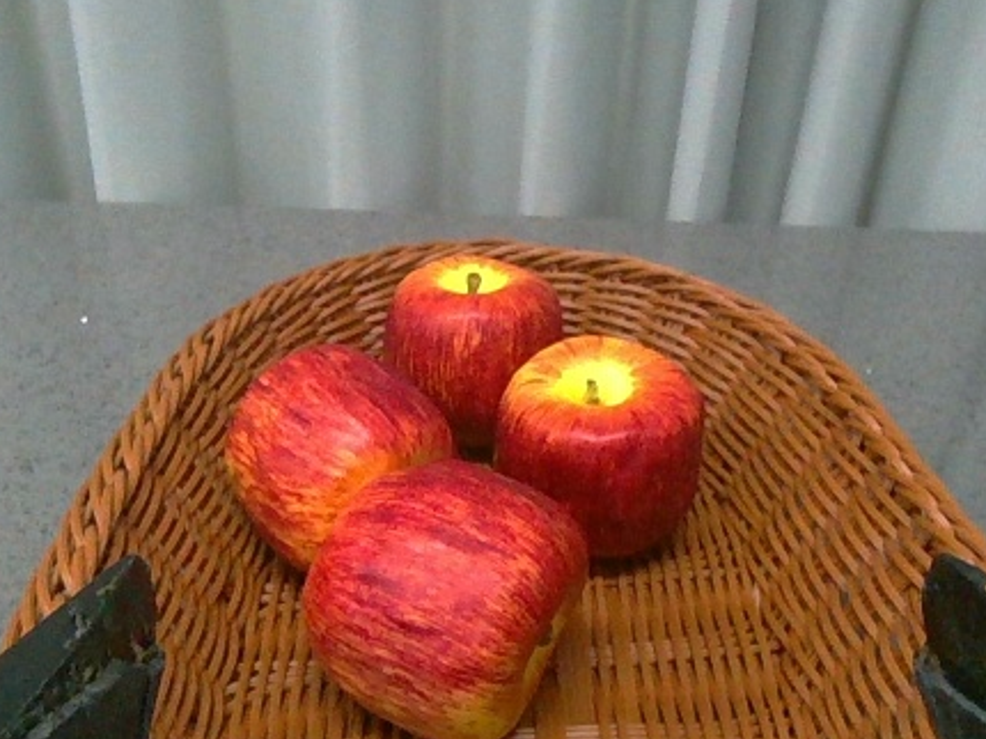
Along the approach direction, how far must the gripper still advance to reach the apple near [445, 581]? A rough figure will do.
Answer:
Roughly 0.09 meters.
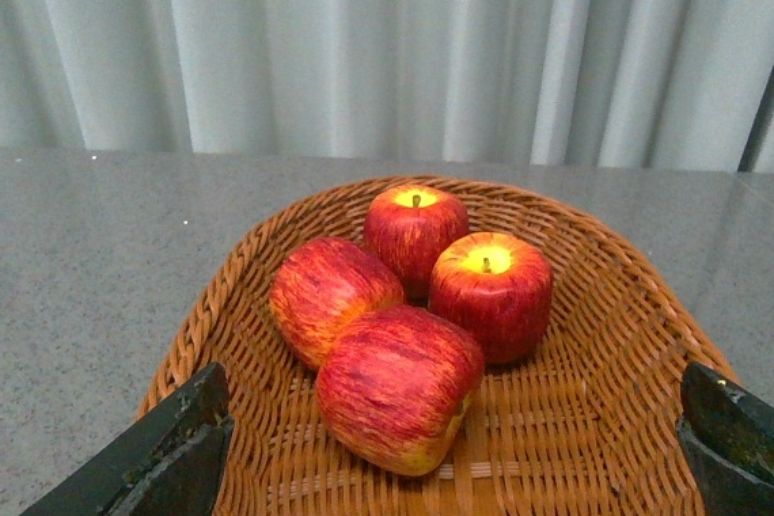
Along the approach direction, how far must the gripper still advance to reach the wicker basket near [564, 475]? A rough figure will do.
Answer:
Roughly 0.09 meters.
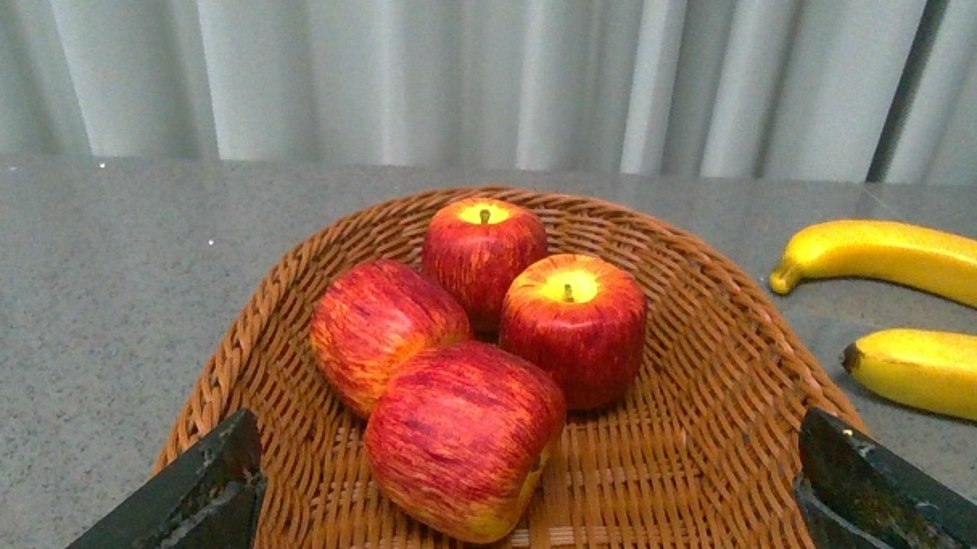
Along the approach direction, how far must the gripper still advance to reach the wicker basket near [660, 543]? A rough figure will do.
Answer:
Roughly 0.09 meters.
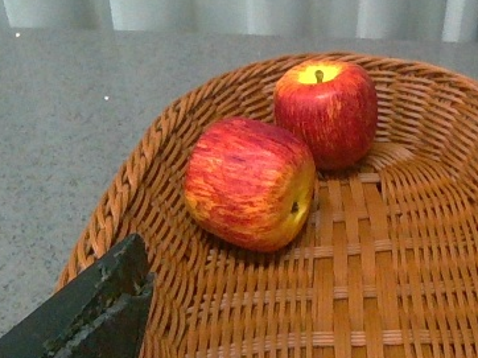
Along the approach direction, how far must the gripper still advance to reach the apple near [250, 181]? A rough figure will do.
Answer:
Roughly 0.13 meters.
